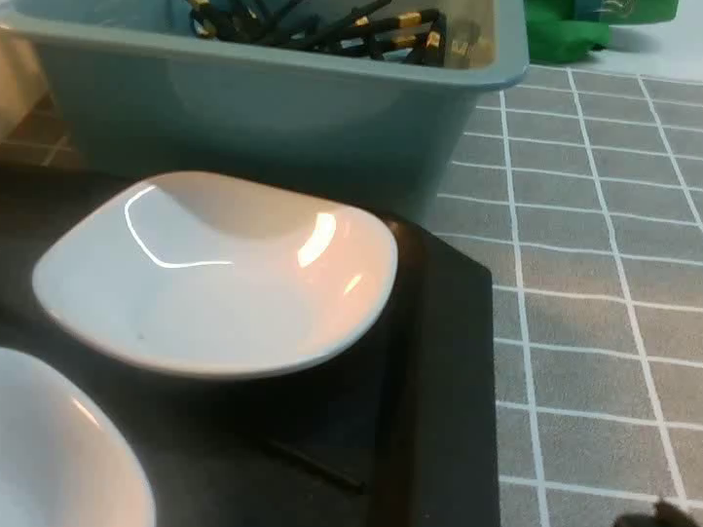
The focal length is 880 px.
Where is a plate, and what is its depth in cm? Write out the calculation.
Location: (220, 279)
Endpoints: (57, 242), (376, 317)
Apparent size = √((376 − 57)² + (317 − 242)²) = 328 px
Real size ≈ 12.8 cm
Depth = focal length × real size / apparent size = 880 × 12.8 / 328 = 34.3 cm
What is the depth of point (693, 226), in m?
0.465
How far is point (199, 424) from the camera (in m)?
0.315
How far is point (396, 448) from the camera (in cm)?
29.4
